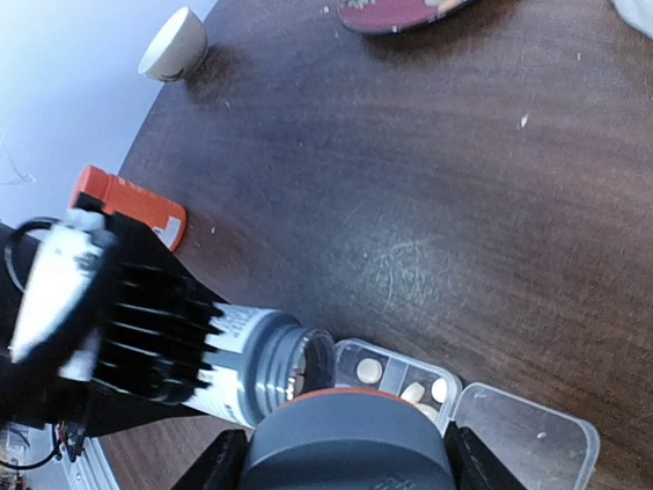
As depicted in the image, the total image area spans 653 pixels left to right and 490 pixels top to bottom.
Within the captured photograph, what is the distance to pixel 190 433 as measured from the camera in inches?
10.46

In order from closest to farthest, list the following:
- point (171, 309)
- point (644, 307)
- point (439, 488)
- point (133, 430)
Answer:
point (439, 488), point (171, 309), point (644, 307), point (133, 430)

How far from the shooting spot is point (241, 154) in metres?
0.34

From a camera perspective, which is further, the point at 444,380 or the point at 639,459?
the point at 444,380

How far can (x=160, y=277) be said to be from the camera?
9.5 centimetres

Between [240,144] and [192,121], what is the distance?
5.35 inches

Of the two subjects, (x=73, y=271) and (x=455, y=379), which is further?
(x=455, y=379)

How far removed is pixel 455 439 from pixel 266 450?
4.6 centimetres

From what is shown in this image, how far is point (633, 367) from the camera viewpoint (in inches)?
4.60

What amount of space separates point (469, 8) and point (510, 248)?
0.579 ft

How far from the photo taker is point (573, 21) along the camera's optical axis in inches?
6.83

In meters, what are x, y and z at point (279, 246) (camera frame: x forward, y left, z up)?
(0.266, 0.032, -0.001)

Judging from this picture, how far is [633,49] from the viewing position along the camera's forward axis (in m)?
0.15

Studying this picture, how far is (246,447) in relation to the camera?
87mm

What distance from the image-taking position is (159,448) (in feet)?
0.94

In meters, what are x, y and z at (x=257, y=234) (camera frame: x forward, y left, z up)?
(0.285, 0.050, 0.008)

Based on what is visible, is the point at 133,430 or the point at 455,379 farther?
the point at 133,430

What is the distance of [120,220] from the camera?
0.508ft

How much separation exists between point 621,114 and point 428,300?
0.14 meters

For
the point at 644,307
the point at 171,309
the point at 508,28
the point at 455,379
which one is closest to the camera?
the point at 171,309

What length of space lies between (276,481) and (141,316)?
5.0 centimetres

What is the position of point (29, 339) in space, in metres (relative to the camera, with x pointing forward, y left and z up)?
(0.095, 0.091, -0.029)

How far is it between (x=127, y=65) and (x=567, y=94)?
2.184 ft
